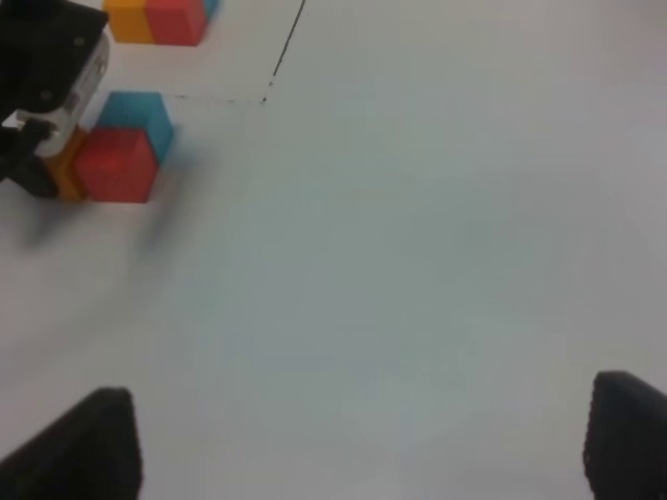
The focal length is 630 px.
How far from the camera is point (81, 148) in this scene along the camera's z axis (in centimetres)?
45.5

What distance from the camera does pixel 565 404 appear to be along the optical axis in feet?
1.153

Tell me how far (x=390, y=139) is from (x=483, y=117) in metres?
0.076

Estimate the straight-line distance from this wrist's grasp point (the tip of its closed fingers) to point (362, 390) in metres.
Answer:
0.250

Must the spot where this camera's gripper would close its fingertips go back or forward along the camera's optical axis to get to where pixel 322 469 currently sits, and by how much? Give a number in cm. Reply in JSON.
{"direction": "forward", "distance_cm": 21.9}

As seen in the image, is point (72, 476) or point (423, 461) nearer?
point (72, 476)

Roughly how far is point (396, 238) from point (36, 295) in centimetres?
24.5

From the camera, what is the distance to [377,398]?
1.185ft

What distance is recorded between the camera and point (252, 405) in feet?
1.194

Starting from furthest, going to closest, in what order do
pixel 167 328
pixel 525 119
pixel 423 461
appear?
pixel 525 119, pixel 167 328, pixel 423 461

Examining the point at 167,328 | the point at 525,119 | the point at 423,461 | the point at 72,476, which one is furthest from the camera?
the point at 525,119

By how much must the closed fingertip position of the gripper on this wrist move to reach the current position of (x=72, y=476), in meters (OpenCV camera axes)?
(-0.043, 0.002, -0.026)

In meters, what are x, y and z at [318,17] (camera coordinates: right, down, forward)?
(-0.012, -0.224, 0.598)

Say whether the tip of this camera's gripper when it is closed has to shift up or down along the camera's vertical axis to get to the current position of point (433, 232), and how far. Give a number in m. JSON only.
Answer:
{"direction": "up", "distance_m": 0.045}

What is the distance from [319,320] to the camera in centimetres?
39.5

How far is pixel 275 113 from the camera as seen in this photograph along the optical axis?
0.519m

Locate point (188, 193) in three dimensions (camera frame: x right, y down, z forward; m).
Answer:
(-0.107, -0.046, 0.471)

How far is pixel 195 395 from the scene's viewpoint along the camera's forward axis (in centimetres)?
37.1

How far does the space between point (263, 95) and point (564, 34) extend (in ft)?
0.881

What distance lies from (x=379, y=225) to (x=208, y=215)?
124 mm

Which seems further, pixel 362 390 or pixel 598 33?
pixel 598 33

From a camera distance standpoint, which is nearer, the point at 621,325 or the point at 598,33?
the point at 621,325

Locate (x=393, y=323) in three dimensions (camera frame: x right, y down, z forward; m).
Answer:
(0.039, 0.043, 0.390)

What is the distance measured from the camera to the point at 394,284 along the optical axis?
16.04 inches

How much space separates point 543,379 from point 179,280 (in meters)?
0.237

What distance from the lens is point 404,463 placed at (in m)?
0.338

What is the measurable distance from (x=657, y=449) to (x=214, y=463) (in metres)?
0.287
